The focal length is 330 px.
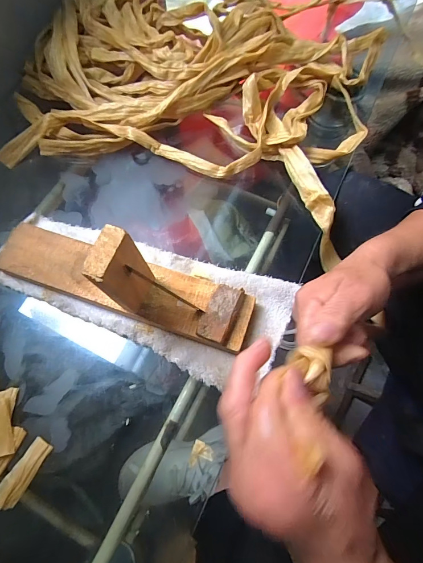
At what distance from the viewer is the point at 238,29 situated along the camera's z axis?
1.488 feet

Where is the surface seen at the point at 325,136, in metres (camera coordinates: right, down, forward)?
(0.184, -0.236, 0.536)

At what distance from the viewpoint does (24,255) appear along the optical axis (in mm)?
351

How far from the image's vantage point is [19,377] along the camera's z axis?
12.82 inches

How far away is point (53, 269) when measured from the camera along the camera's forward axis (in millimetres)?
343

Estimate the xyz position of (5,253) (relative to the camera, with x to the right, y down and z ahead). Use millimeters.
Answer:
(-224, -30, 352)

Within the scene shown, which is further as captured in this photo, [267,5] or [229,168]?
[267,5]

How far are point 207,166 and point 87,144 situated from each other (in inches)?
6.36

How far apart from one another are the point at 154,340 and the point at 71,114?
32.3 centimetres

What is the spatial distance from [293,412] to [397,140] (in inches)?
30.26

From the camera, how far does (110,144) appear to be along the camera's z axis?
0.425 m

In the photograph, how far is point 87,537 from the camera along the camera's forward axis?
54.4 cm

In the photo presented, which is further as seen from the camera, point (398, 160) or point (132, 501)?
point (398, 160)

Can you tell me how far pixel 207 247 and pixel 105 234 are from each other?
30.4 centimetres

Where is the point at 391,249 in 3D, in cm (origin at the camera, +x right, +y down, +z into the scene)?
(15.9, -2.8, 29.2)

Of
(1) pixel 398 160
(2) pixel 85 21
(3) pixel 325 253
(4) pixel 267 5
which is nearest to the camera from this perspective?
(3) pixel 325 253

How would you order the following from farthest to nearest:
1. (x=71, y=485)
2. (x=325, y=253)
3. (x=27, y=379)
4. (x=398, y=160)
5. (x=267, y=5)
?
(x=398, y=160), (x=71, y=485), (x=267, y=5), (x=325, y=253), (x=27, y=379)

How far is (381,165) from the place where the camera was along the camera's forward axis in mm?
729

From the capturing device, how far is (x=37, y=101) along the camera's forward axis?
463mm

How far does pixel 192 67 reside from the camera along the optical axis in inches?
16.53

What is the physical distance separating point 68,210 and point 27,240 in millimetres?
67

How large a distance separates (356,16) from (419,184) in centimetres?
42.1
